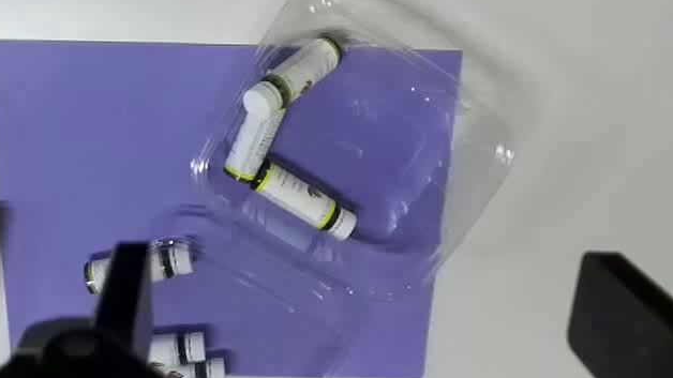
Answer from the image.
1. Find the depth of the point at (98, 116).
About 53.9 centimeters
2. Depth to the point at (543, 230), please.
About 61.8 centimeters
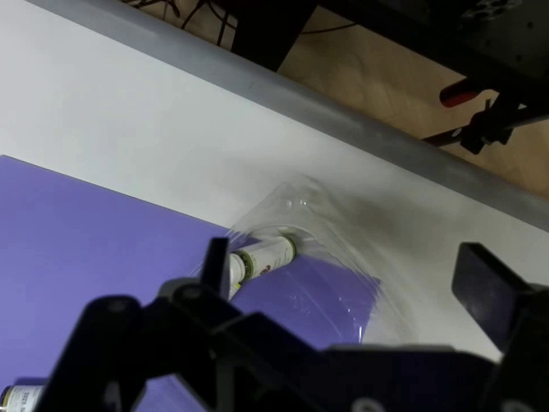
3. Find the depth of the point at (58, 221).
About 32.6 centimeters
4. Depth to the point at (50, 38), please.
About 32.6 centimeters
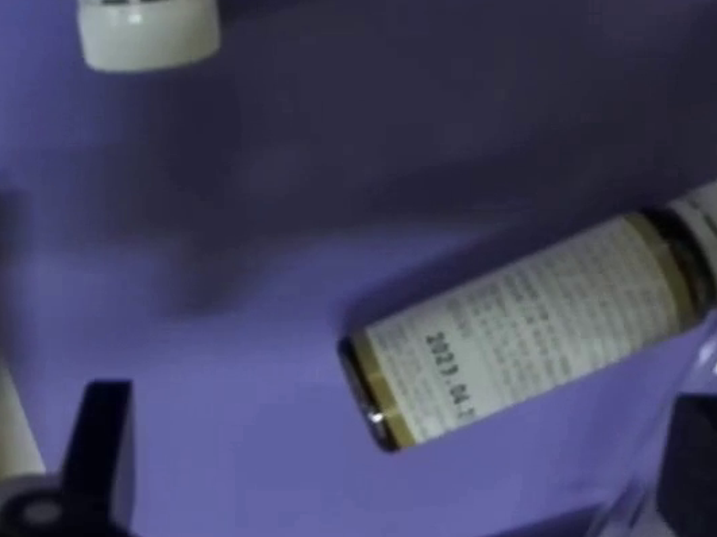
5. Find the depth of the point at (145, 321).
About 19.1 centimeters
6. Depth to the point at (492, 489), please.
About 22.1 centimeters
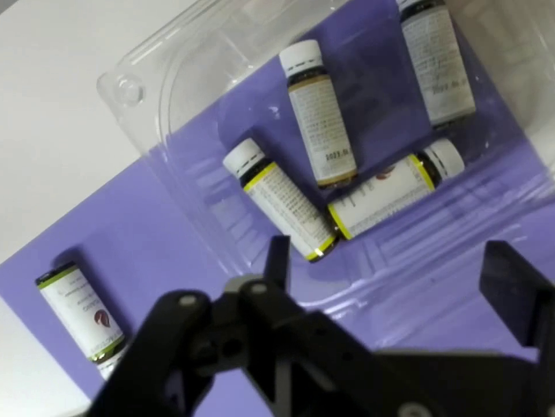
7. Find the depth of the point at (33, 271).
About 28.9 centimeters
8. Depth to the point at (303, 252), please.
About 24.6 centimeters
